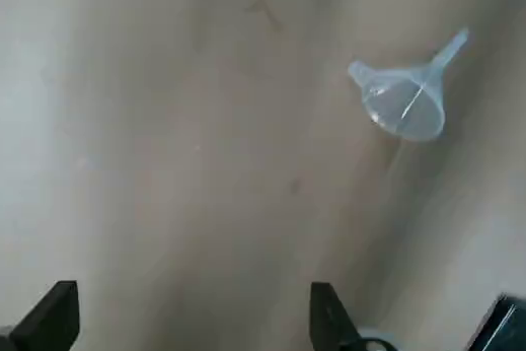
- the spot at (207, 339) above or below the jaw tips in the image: below
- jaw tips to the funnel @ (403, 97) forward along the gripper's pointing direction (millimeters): 299
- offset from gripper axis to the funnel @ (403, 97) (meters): 0.212 right / 0.083 up
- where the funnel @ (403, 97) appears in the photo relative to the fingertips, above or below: above
